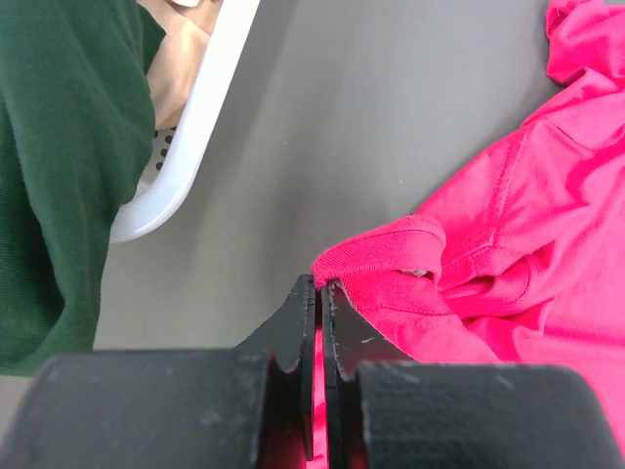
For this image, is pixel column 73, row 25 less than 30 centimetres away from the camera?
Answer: yes
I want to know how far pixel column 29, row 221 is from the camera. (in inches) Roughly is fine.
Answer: 5 inches
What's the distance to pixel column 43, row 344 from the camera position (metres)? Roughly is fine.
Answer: 0.11 metres
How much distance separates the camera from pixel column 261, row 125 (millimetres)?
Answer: 261 millimetres
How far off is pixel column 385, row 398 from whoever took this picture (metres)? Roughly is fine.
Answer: 0.03 metres
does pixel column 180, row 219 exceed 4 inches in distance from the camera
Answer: yes
